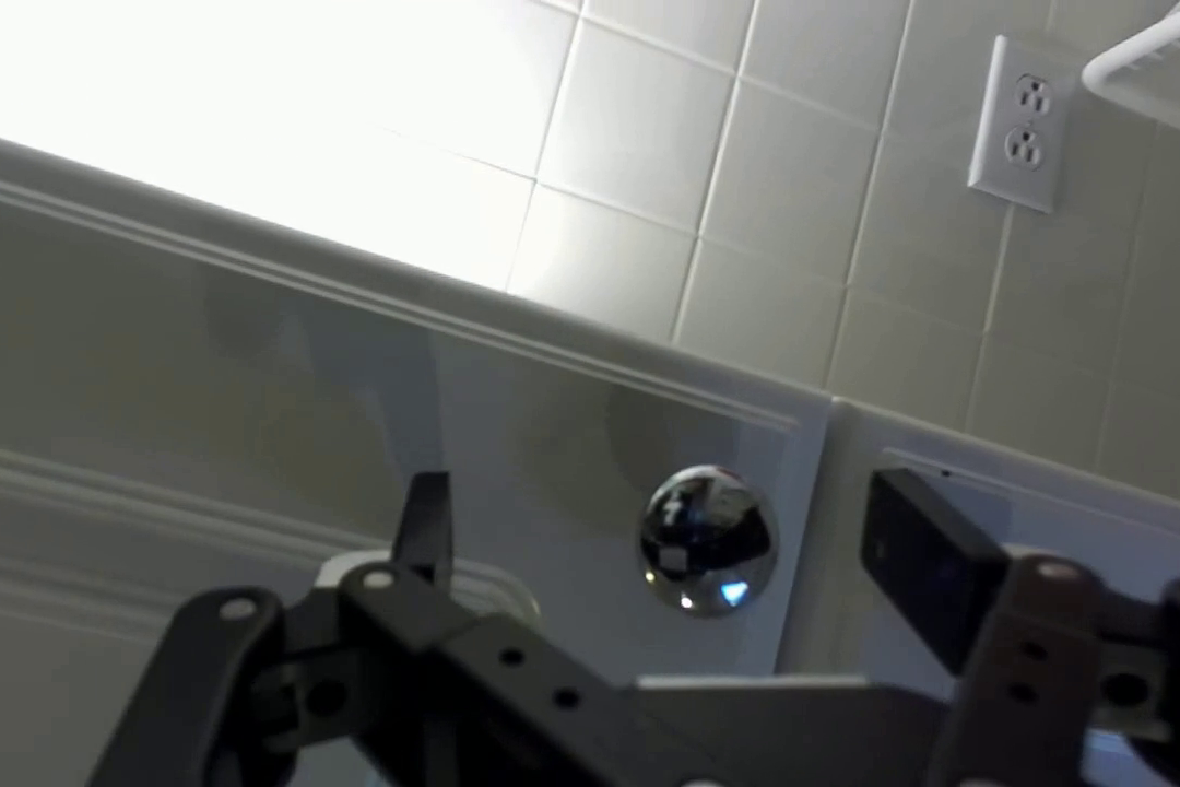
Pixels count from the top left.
The true width of the round silver knob at column 707, row 542 is 2.9 centimeters.
